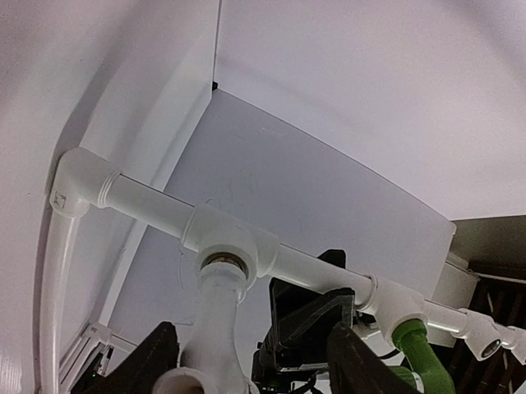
Input: Subtracting the camera distance of the pipe run at <152, 203> from that of the white faucet at <215, 315>, is the result positive or negative? Format: JSON
Output: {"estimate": "negative"}
Input: Of the two ends of the x-interval covering the white faucet at <215, 315> and the fitted green faucet at <421, 354>, which, right or left, is set by the white faucet at <215, 315>? Format: JSON
Output: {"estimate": "left"}
Input: If we keep only the pixel columns to the left of the pipe run at <152, 203>'s center, is the fitted green faucet at <421, 354>'s center kept? Format: JSON
Output: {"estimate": "no"}
Input: In a right-to-left scan of the image, is the pipe run at <152, 203> met before or after the midpoint? Format: JSON
Output: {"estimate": "after"}
